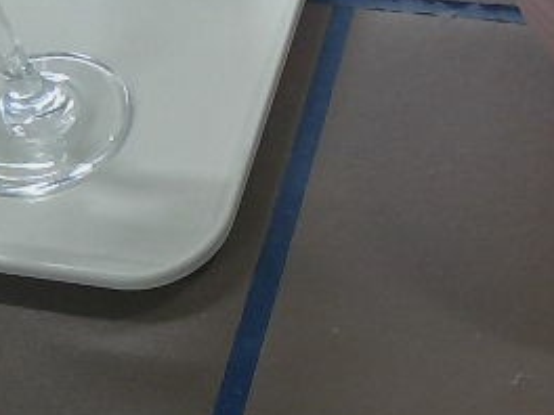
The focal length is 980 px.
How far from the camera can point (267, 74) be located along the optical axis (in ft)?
1.258

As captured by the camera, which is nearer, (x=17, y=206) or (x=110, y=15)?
(x=17, y=206)

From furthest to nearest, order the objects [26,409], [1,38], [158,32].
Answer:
[158,32] > [1,38] > [26,409]

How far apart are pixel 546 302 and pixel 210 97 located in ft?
0.513

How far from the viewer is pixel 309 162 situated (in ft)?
1.216

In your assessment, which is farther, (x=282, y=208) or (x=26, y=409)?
(x=282, y=208)

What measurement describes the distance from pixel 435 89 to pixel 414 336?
11.0cm

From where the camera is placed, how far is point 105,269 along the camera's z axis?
344mm

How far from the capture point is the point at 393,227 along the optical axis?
0.349 meters

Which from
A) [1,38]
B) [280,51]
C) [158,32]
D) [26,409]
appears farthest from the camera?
[158,32]

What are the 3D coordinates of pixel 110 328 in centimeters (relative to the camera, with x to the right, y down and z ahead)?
(-5.6, 4.1, 34.0)

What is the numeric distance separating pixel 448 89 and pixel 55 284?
16.5 cm

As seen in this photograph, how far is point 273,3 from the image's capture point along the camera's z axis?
420 millimetres

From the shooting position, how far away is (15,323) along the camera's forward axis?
0.347 m

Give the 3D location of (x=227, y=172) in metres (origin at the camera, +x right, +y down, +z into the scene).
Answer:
(-0.018, -0.013, 0.370)

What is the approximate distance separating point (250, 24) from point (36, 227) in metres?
0.123

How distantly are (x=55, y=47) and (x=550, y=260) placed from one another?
224mm

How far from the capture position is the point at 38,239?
0.364 meters

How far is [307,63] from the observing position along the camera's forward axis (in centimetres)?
40.0

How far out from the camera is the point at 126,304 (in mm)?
345

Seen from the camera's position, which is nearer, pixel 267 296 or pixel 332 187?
pixel 267 296

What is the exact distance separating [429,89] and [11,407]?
19.2 centimetres

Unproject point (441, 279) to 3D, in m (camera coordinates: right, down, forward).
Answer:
(0.057, 0.025, 0.333)
